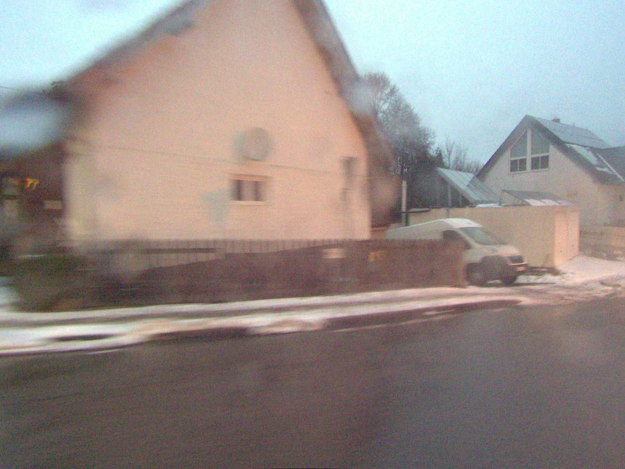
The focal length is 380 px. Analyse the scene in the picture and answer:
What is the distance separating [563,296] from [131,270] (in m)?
10.5

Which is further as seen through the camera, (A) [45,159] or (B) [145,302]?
(A) [45,159]

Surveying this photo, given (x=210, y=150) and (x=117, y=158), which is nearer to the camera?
(x=117, y=158)

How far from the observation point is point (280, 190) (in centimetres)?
1090

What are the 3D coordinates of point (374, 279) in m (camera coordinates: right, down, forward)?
(1.45, 1.03, 9.15)

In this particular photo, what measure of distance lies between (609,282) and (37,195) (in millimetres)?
16646

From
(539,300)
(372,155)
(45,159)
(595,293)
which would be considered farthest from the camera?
(372,155)

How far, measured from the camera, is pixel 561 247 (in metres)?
16.7

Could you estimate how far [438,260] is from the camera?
10240 millimetres

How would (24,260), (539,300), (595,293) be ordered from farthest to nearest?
(595,293)
(539,300)
(24,260)

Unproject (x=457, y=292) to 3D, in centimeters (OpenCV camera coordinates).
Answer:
(345, 133, 920)

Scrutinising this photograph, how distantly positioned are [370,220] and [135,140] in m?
12.0

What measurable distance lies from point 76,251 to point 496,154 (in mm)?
35816

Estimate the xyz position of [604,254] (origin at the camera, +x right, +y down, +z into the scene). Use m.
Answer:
(14.69, 0.98, 19.60)

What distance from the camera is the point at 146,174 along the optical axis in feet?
25.8

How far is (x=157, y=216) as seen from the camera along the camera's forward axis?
809cm

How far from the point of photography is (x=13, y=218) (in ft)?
33.6

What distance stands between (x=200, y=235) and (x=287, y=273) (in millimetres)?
2341

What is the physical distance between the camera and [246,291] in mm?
7840

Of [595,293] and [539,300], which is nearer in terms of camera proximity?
[539,300]

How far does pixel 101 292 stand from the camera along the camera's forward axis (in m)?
7.07

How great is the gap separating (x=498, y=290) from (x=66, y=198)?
10620 mm

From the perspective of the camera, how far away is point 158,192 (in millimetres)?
8083
